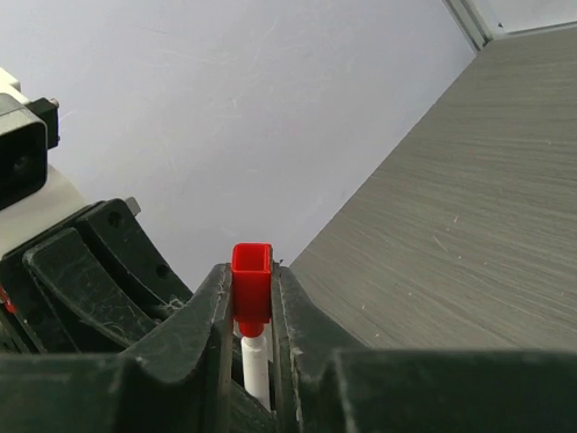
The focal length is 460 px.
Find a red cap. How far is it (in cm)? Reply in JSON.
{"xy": [251, 257], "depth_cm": 13.9}
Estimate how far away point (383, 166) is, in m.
0.812
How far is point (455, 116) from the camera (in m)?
0.754
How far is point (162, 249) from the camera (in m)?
0.783
